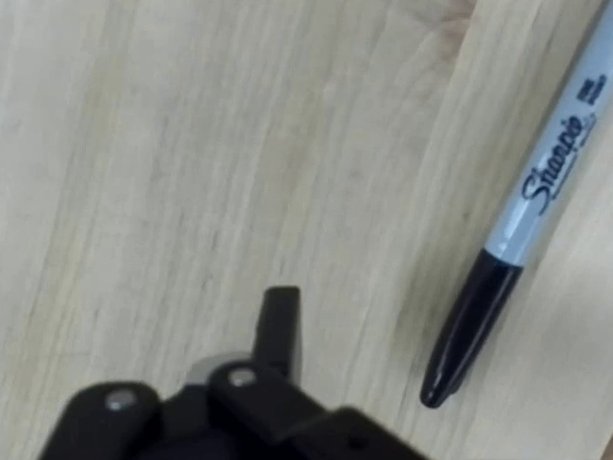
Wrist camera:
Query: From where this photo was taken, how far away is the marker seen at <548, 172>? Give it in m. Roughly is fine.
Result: 0.18 m.
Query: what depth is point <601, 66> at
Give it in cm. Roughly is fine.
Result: 17 cm.
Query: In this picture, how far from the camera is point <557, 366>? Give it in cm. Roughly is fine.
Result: 21 cm.
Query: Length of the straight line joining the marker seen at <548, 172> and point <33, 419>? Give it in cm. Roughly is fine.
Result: 18 cm.
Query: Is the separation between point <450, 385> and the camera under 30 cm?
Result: Yes.
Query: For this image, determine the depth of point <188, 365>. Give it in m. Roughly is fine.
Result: 0.22 m.
